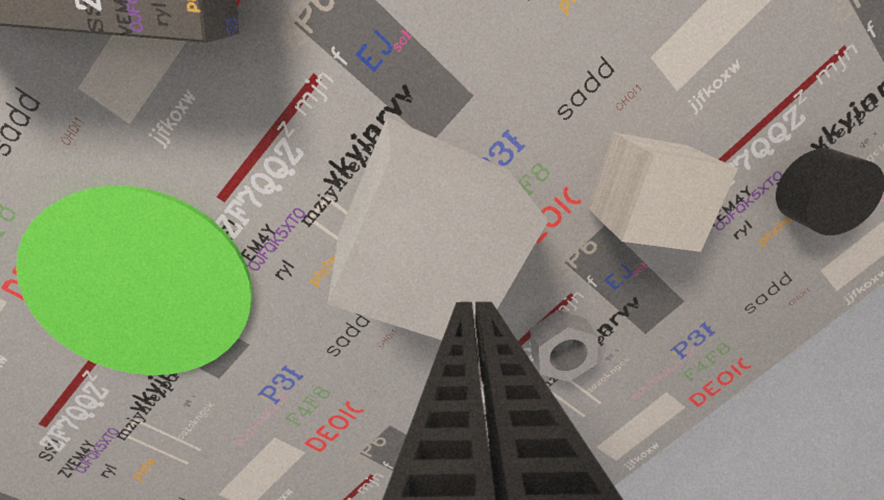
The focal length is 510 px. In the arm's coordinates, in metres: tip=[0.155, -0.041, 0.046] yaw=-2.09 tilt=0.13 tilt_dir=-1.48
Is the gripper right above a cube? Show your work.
Cube: at (430, 233)
Going straight down, the gripper lands at: (453, 248)
Error right in the picture ~ -0.008 m
Error up in the picture ~ 0.006 m
Picture right, in the arm's axes = (cos(yaw), sin(yaw)) = (cos(-2.09), sin(-2.09)) = (-0.496, -0.868)
Picture up, in the arm's axes = (-sin(yaw), cos(yaw)) = (0.868, -0.496)
Move = error right * picture right + error up * picture up = -0.008 * (-0.496, -0.868) + 0.006 * (0.868, -0.496) = (0.009, 0.004) m
Target = tip + move = (0.155, -0.041) + (0.009, 0.004) = (0.164, -0.037) m
Length of the move = sqrt(0.009**2 + 0.004**2) = 0.010 m
Lined up (within 0.02 m)? 0.010 < 0.02, so yes
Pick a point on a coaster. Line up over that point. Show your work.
Coaster: at (134, 280)
Going straight down, the gripper lands at: (453, 248)
Error right in the picture ~ -0.142 m
Error up in the picture ~ -0.036 m
Picture right, in the arm's axes = (cos(yaw), sin(yaw)) = (cos(-2.09), sin(-2.09)) = (-0.496, -0.868)
Picture up, in the arm's axes = (-sin(yaw), cos(yaw)) = (0.868, -0.496)
Move = error right * picture right + error up * picture up = -0.142 * (-0.496, -0.868) + (-0.036) * (0.868, -0.496) = (0.039, 0.141) m
Target = tip + move = (0.155, -0.041) + (0.039, 0.141) = (0.194, 0.100) m
Length of the move = sqrt(0.039**2 + 0.141**2) = 0.146 m
Lined up before moving (within 0.02 m)? 0.146 >= 0.02, so no
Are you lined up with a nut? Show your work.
Nut: at (569, 356)
Going straight down, the gripper lands at: (453, 248)
Error right in the picture ~ 0.074 m
Error up in the picture ~ -0.099 m
Picture right, in the arm's axes = (cos(yaw), sin(yaw)) = (cos(-2.09), sin(-2.09)) = (-0.496, -0.868)
Picture up, in the arm's axes = (-sin(yaw), cos(yaw)) = (0.868, -0.496)
Move = error right * picture right + error up * picture up = 0.074 * (-0.496, -0.868) + (-0.099) * (0.868, -0.496) = (-0.123, -0.015) m
Target = tip + move = (0.155, -0.041) + (-0.123, -0.015) = (0.032, -0.056) m
Length of the move = sqrt((-0.123)**2 + (-0.015)**2) = 0.124 m
Lined up (within 0.02 m)? 0.124 >= 0.02, so no
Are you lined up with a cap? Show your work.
Cap: at (830, 191)
Going straight down, the gripper lands at: (453, 248)
Error right in the picture ~ 0.185 m
Error up in the picture ~ -0.001 m
Picture right, in the arm's axes = (cos(yaw), sin(yaw)) = (cos(-2.09), sin(-2.09)) = (-0.496, -0.868)
Picture up, in the arm's axes = (-sin(yaw), cos(yaw)) = (0.868, -0.496)
Move = error right * picture right + error up * picture up = 0.185 * (-0.496, -0.868) + (-0.001) * (0.868, -0.496) = (-0.093, -0.160) m
Target = tip + move = (0.155, -0.041) + (-0.093, -0.160) = (0.062, -0.201) m
Length of the move = sqrt((-0.093)**2 + (-0.160)**2) = 0.185 m
Lined up (within 0.02 m)? 0.185 >= 0.02, so no
